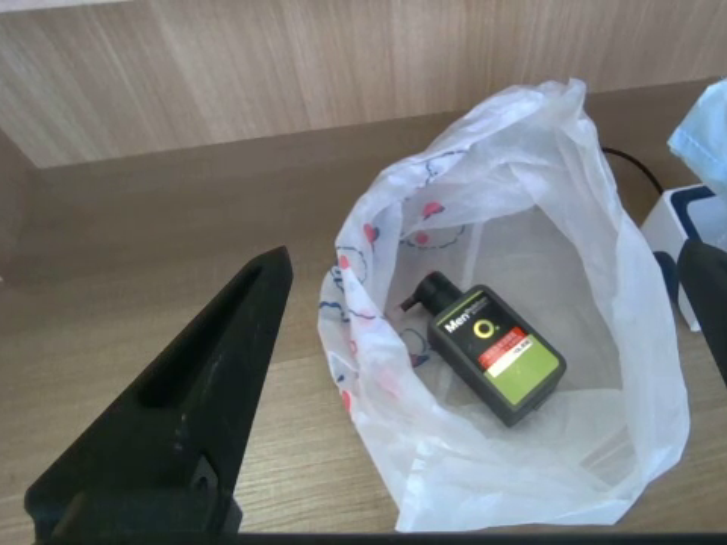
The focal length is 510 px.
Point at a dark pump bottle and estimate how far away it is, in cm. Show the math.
Position in the image: (488, 342)
Opposite edges: (423, 280), (543, 400)
Apparent size = √((543 - 423)² + (400 - 280)²) = 170 px
Physical size ≈ 12.8 cm
Depth = focal length · physical size / apparent size = 510 · 12.8 / 170 = 38.4 cm
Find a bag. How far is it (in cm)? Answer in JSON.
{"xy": [491, 211], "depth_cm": 46.6}
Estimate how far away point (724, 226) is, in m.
0.409
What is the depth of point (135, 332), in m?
0.410
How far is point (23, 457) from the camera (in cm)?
35.8
